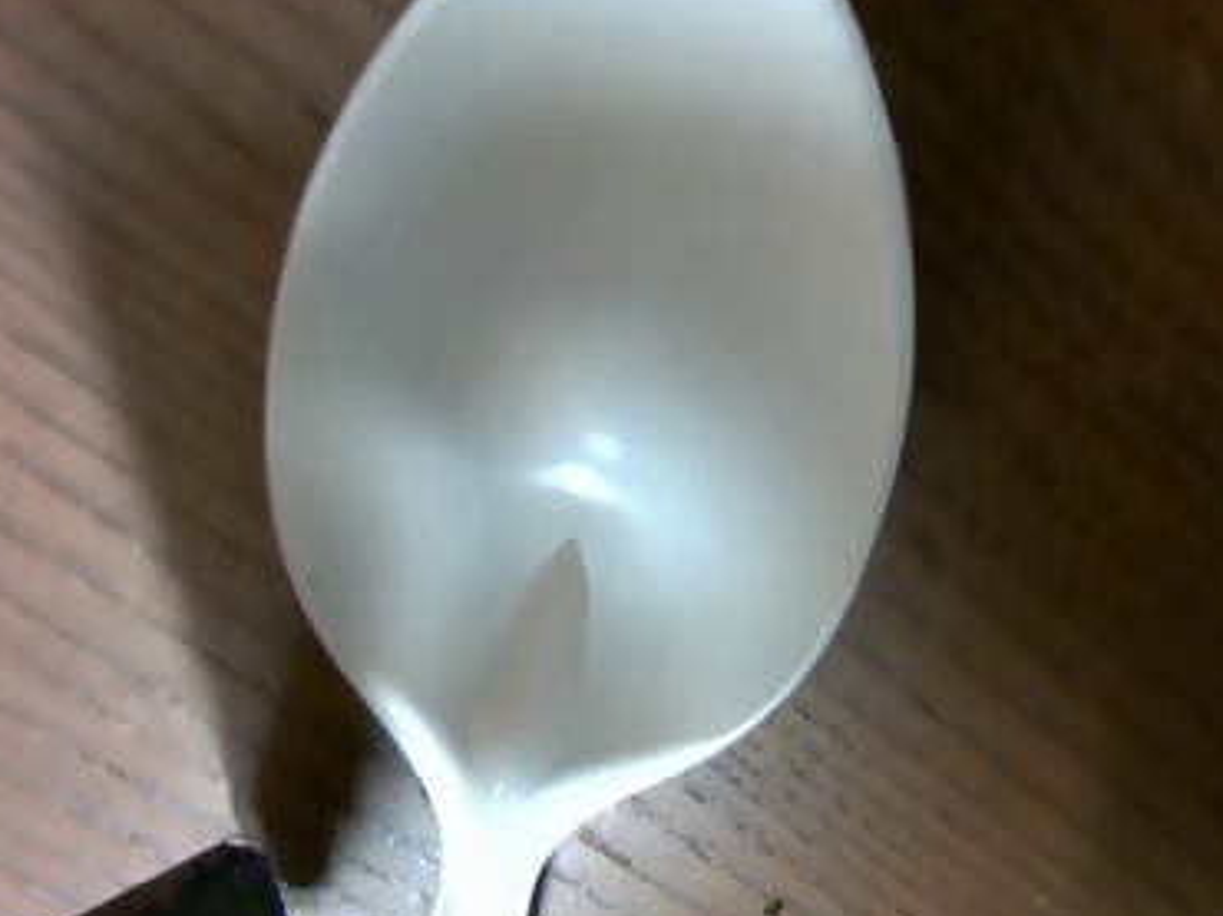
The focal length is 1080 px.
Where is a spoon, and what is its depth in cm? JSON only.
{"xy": [590, 395], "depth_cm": 7.1}
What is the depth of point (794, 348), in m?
0.068
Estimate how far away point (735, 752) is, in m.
0.090
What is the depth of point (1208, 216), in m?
0.068
